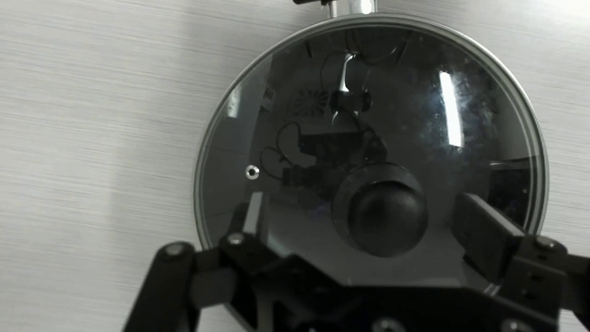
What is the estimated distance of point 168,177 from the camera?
355 mm

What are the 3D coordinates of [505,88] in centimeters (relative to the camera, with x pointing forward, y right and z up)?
(21.9, 13.5, 5.1)

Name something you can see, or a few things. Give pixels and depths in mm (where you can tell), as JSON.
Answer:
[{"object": "glass lid", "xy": [396, 115]}, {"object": "steel bracket", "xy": [352, 8]}, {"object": "grey counter", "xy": [92, 139], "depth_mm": 347}]

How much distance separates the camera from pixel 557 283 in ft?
0.295

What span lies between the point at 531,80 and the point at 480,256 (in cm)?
28.4

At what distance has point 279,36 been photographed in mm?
328

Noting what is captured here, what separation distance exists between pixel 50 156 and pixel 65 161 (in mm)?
16

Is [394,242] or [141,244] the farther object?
[141,244]

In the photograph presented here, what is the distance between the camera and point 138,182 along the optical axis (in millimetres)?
356

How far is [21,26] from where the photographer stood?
32.5 centimetres

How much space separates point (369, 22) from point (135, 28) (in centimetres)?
23.3

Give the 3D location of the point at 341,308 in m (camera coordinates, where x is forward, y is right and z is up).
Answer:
(0.080, 0.011, -0.033)

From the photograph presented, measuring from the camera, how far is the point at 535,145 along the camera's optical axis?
0.220 metres

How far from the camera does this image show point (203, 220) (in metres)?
0.249

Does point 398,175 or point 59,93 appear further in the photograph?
point 59,93

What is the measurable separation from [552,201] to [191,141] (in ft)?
1.271

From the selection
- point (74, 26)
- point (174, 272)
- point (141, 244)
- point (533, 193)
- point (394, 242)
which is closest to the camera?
point (174, 272)

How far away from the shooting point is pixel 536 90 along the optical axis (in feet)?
1.116
